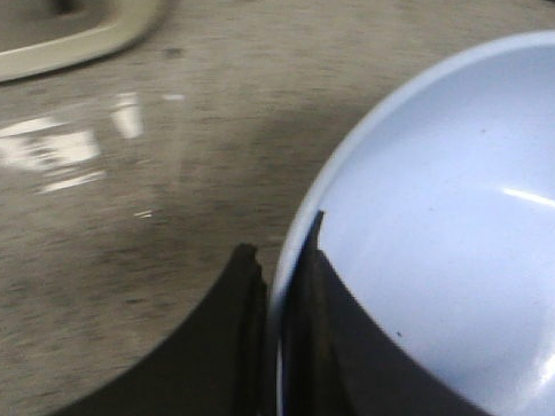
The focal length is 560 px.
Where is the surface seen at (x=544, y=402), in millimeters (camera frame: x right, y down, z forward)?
(78, 57, 171)

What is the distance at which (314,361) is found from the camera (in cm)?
8.6

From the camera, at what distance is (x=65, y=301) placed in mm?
252

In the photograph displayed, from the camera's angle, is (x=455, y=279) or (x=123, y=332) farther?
(x=123, y=332)

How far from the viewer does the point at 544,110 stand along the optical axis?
152 millimetres

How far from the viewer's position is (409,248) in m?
0.164

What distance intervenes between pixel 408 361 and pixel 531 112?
9.9 cm

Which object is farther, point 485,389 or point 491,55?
point 485,389

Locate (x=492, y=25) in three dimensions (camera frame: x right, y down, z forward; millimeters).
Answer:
(123, -105, 316)

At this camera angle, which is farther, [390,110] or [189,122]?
[189,122]

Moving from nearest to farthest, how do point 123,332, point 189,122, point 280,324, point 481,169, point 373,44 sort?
point 280,324 → point 481,169 → point 123,332 → point 189,122 → point 373,44

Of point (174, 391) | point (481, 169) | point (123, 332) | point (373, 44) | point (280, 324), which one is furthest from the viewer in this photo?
point (373, 44)

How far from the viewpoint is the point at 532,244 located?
0.170 m

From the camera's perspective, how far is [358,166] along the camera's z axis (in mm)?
148

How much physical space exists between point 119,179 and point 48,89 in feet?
0.187

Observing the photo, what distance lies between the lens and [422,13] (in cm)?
31.1

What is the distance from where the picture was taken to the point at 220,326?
0.089m

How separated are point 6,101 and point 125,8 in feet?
0.263

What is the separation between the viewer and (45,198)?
0.260 m

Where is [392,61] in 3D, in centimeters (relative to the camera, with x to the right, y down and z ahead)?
(6.3, -8.0, 30.2)

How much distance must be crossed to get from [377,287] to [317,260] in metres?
0.055

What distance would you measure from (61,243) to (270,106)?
0.391 ft

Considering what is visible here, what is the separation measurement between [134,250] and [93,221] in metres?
0.023
